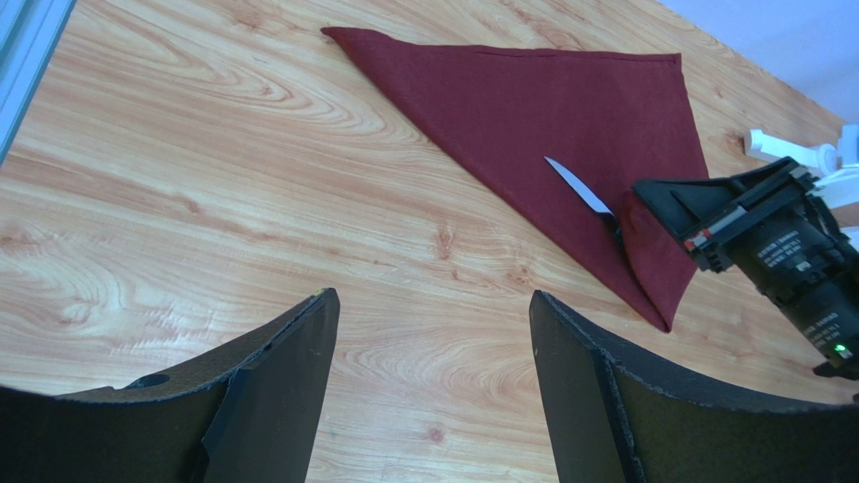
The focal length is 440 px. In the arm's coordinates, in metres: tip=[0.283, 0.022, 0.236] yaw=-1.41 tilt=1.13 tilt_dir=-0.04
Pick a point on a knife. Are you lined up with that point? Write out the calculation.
Knife: at (571, 178)
Where the gripper would land, going straight down: (324, 321)
Offset right in the picture ≈ 0.254 m
Offset up in the picture ≈ 0.161 m
Picture right, in the arm's axes = (cos(yaw), sin(yaw)) = (cos(-1.41), sin(-1.41)) = (0.160, -0.987)
Picture up, in the arm's axes = (-sin(yaw), cos(yaw)) = (0.987, 0.160)
Move = offset right × picture right + offset up × picture up = 0.254 × (0.160, -0.987) + 0.161 × (0.987, 0.160) = (0.200, -0.225) m
New position = tip + move = (0.283, 0.022) + (0.200, -0.225) = (0.483, -0.203) m
Distance to move = √(0.200² + (-0.225)²) = 0.301 m
Lined up (within 0.02 m)? 0.301 ≥ 0.02, so no
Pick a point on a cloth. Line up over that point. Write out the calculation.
Cloth: at (511, 106)
Where the gripper would land, going straight down: (324, 321)
Offset right in the picture ≈ 0.178 m
Offset up in the picture ≈ 0.229 m
Picture right, in the arm's axes = (cos(yaw), sin(yaw)) = (cos(-1.41), sin(-1.41)) = (0.160, -0.987)
Picture up, in the arm's axes = (-sin(yaw), cos(yaw)) = (0.987, 0.160)
Move = offset right × picture right + offset up × picture up = 0.178 × (0.160, -0.987) + 0.229 × (0.987, 0.160) = (0.255, -0.139) m
New position = tip + move = (0.283, 0.022) + (0.255, -0.139) = (0.538, -0.117) m
Distance to move = √(0.255² + (-0.139)²) = 0.290 m
Lined up before moving (within 0.02 m)? 0.290 ≥ 0.02, so no
